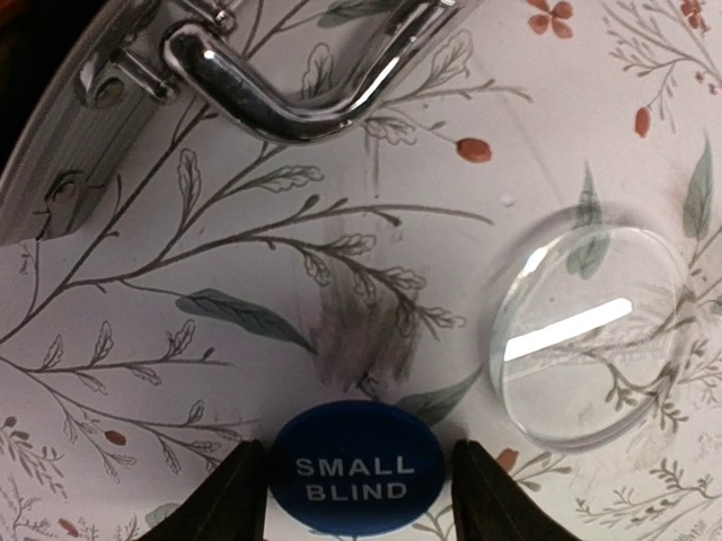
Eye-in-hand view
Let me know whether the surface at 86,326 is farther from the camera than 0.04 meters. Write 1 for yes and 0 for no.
1
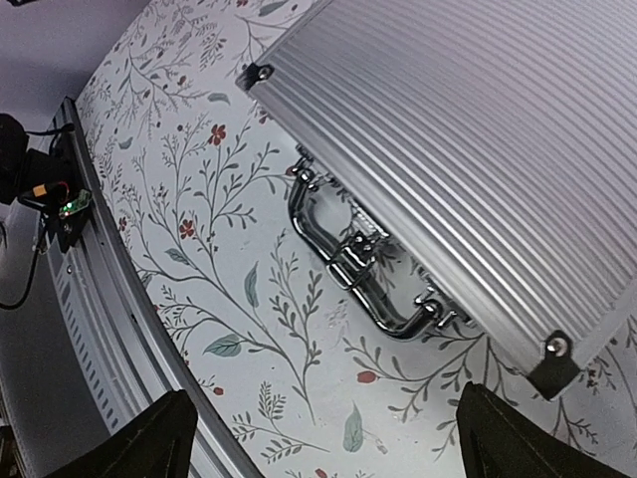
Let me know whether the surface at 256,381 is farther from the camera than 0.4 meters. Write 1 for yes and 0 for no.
0
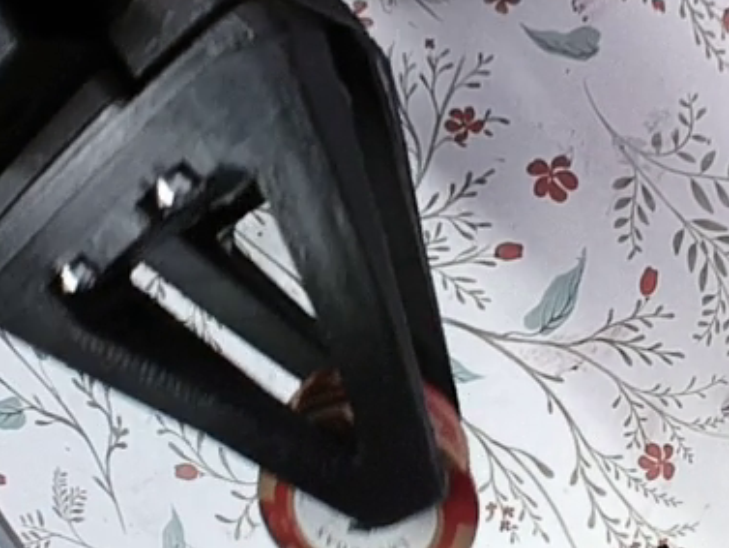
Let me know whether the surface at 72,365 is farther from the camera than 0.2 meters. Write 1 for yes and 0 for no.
0
